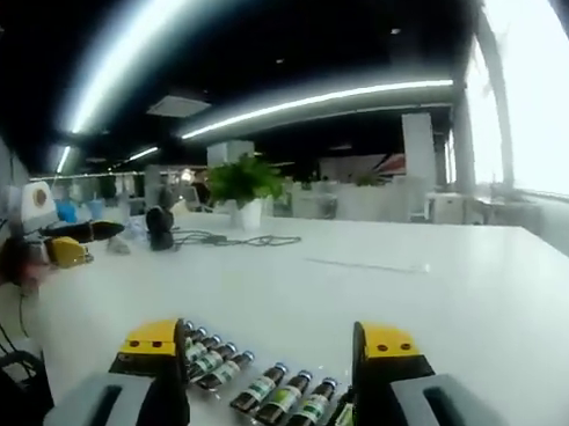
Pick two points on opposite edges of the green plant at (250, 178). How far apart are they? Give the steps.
Physical size ≈ 29.3 cm
Endpoints: (211, 190), (278, 171)
Apparent size = √((278 - 211)² + (190 - 171)²) = 70 px
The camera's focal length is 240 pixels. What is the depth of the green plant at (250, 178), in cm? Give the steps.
Distance = focal length · physical size / apparent size = 240 · 29.3 / 70 = 100.5 cm
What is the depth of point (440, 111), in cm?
365.3
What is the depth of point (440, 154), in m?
3.652
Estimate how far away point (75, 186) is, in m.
4.215
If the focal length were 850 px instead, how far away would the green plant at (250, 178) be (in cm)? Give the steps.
Distance = focal length · physical size / apparent size = 850 · 29.3 / 70 = 355.8 cm
